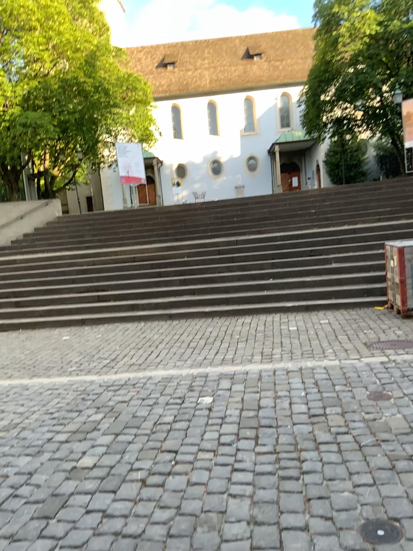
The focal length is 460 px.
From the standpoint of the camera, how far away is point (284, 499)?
7.51 ft

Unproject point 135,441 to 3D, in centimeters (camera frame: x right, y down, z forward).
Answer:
(-49, 120, 319)

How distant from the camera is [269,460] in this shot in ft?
8.95

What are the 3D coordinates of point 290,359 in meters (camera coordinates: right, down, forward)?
(0.91, 0.97, 4.91)

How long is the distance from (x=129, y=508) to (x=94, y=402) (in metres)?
1.93

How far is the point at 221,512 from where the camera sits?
2215 mm

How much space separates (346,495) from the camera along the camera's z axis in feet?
7.45

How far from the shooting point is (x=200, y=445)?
9.90 ft

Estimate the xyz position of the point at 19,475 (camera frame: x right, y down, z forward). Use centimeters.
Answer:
(-115, 127, 283)

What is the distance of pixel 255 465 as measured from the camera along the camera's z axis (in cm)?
269

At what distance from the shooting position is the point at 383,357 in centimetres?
466

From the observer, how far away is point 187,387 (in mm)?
4383

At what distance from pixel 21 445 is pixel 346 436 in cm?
228

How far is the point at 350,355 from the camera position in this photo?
4836mm

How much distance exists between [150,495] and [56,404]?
2.06 metres
